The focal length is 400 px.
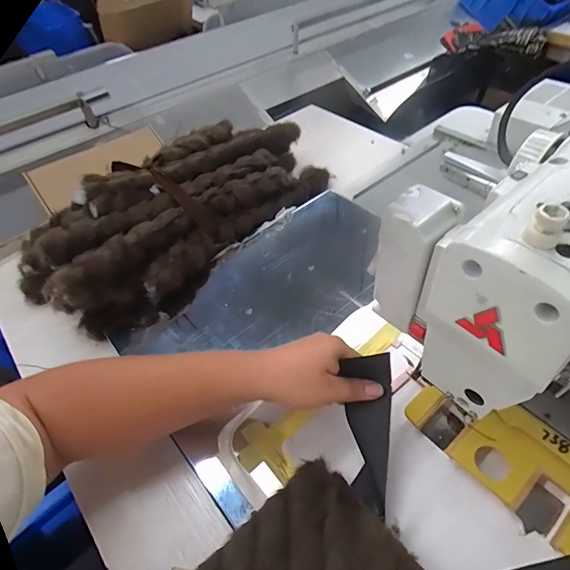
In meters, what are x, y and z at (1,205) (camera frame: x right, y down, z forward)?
(-0.750, -0.210, 1.054)

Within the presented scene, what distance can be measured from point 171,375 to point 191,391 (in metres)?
0.025

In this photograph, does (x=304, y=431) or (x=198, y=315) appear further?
(x=198, y=315)

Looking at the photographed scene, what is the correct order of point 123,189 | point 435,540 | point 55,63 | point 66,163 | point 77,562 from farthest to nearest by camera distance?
point 55,63
point 66,163
point 123,189
point 77,562
point 435,540

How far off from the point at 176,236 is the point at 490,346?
0.452m

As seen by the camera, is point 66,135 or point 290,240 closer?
point 290,240

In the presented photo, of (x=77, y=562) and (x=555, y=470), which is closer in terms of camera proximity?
(x=555, y=470)

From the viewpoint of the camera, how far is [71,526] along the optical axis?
535mm

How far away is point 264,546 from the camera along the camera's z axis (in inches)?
14.12

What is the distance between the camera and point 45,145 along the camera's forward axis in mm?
1074

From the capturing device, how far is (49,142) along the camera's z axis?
1.058 m

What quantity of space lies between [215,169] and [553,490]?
61.3 cm

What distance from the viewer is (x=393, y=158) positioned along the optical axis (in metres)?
0.821

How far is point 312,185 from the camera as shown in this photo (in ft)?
2.425

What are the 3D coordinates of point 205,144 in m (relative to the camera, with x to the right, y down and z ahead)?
(-0.139, -0.245, 0.695)

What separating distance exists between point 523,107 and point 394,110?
25.18 inches

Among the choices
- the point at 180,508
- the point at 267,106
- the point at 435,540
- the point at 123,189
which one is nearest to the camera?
the point at 435,540

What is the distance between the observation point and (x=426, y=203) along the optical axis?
30.3 cm

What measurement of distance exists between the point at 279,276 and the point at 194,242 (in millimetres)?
139

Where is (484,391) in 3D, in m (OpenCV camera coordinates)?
(0.167, 0.089, 0.333)

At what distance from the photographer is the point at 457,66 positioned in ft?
4.355

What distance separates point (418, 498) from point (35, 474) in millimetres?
352

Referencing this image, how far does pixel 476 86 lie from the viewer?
1.459 meters
